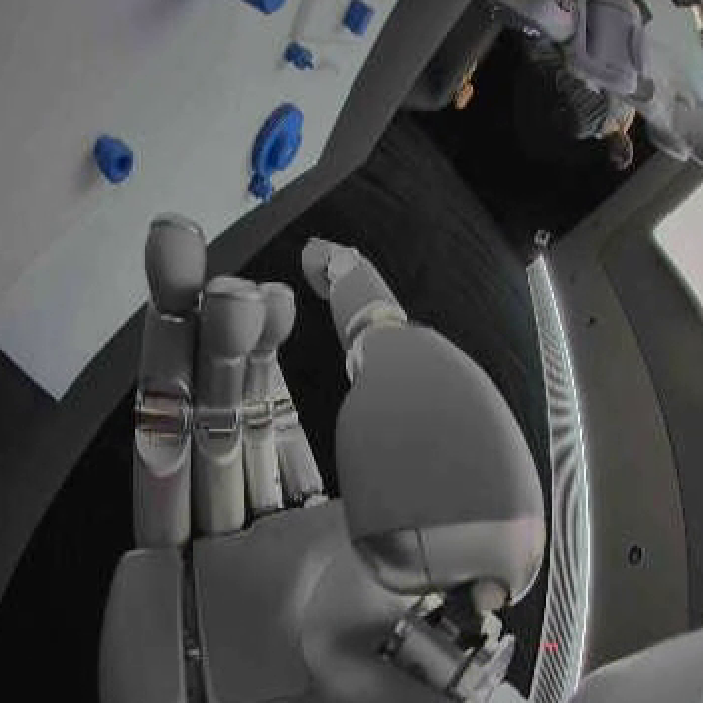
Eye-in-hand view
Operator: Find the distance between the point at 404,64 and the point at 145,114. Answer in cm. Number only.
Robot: 50
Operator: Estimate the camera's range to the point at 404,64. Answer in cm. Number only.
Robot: 39
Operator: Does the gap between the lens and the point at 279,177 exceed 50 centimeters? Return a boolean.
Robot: False
